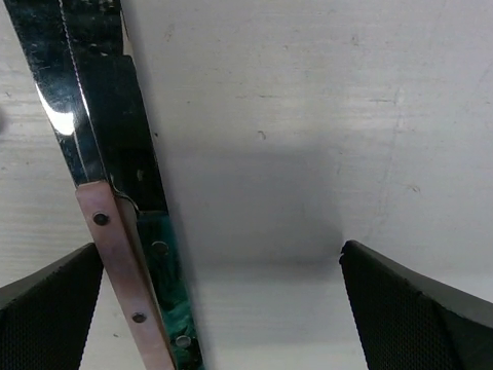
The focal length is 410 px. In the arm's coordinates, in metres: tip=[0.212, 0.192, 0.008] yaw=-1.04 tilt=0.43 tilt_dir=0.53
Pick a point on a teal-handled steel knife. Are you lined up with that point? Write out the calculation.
Teal-handled steel knife: pixel (168, 328)
Going straight down, the gripper lands at: (223, 242)
Gap right in the picture ≈ -0.023 m
Gap up in the picture ≈ -0.037 m
Picture right, in the arm's axes = (cos(yaw), sin(yaw)) = (cos(-1.04), sin(-1.04)) = (0.506, -0.862)
Picture up, in the arm's axes = (-sin(yaw), cos(yaw)) = (0.862, 0.506)
Move = gap right · picture right + gap up · picture up = -0.023 · (0.506, -0.862) + (-0.037) · (0.862, 0.506) = (-0.044, 0.001) m
Goal = tip + move = (0.212, 0.192) + (-0.044, 0.001) = (0.168, 0.193) m
Distance to move = √((-0.044)² + 0.001²) = 0.044 m
Lined up (within 0.02 m)? 0.044 ≥ 0.02, so no
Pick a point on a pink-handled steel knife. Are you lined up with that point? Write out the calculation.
Pink-handled steel knife: pixel (121, 292)
Going straight down, the gripper lands at: (223, 242)
Gap right in the picture ≈ -0.038 m
Gap up in the picture ≈ -0.016 m
Picture right, in the arm's axes = (cos(yaw), sin(yaw)) = (cos(-1.04), sin(-1.04)) = (0.506, -0.862)
Picture up, in the arm's axes = (-sin(yaw), cos(yaw)) = (0.862, 0.506)
Move = gap right · picture right + gap up · picture up = -0.038 · (0.506, -0.862) + (-0.016) · (0.862, 0.506) = (-0.033, 0.025) m
Goal = tip + move = (0.212, 0.192) + (-0.033, 0.025) = (0.179, 0.217) m
Distance to move = √((-0.033)² + 0.025²) = 0.041 m
Lined up (within 0.02 m)? 0.041 ≥ 0.02, so no
